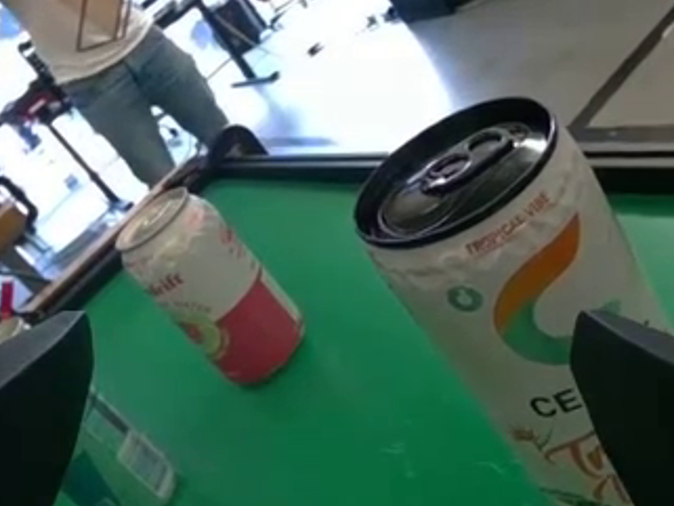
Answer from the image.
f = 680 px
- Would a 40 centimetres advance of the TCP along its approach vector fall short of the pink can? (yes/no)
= No
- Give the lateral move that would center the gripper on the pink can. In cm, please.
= 5.3 to the left
